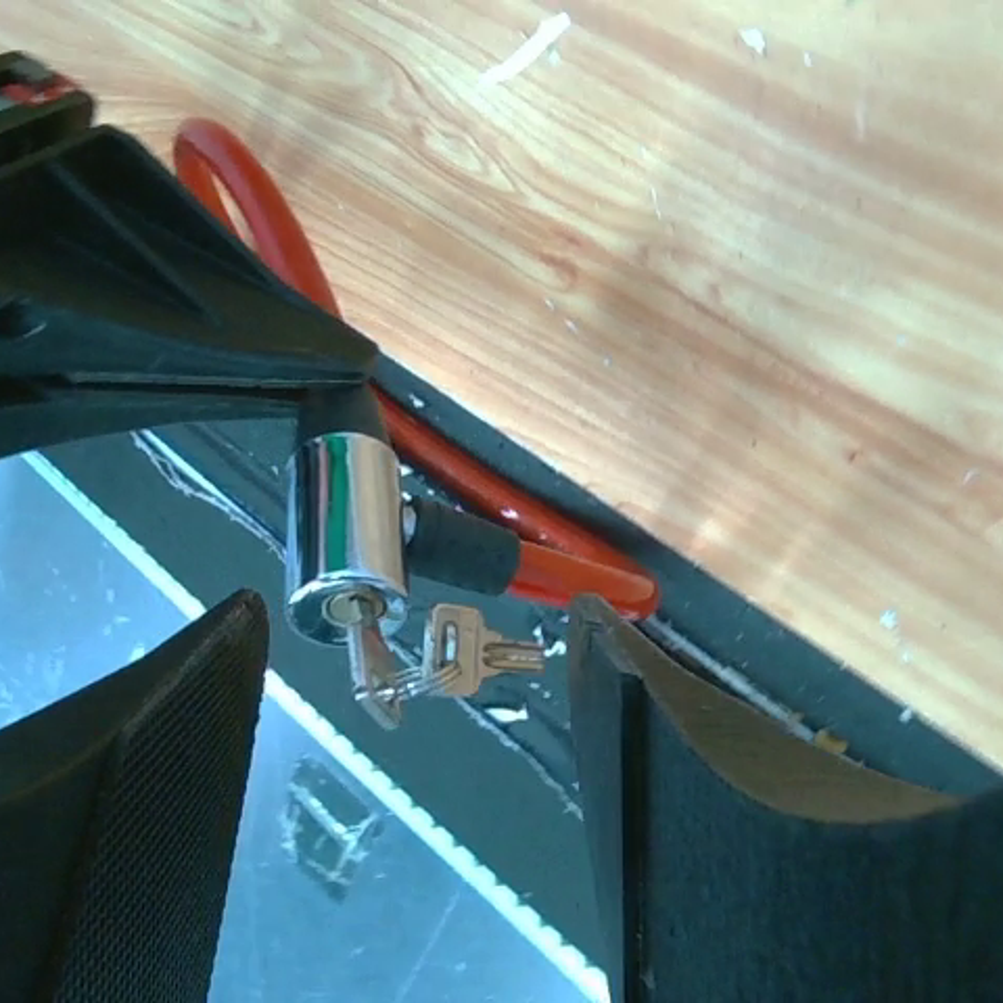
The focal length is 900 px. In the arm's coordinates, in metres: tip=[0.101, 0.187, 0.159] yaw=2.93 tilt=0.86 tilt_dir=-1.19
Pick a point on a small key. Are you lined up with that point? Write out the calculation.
Small key: pixel (471, 652)
Going straight down, the gripper lands at: (704, 484)
Error right in the picture ~ -0.006 m
Error up in the picture ~ -0.017 m
Picture right, in the arm's axes = (cos(yaw), sin(yaw)) = (cos(2.93), sin(2.93)) = (-0.978, 0.210)
Picture up, in the arm's axes = (-sin(yaw), cos(yaw)) = (-0.210, -0.978)
Move = error right * picture right + error up * picture up = -0.006 * (-0.978, 0.210) + (-0.017) * (-0.210, -0.978) = (0.009, 0.015) m
Target = tip + move = (0.101, 0.187) + (0.009, 0.015) = (0.110, 0.202) m
Distance to move = sqrt(0.009**2 + 0.015**2) = 0.017 m
Lined up (within 0.02 m)? 0.017 < 0.02, so yes
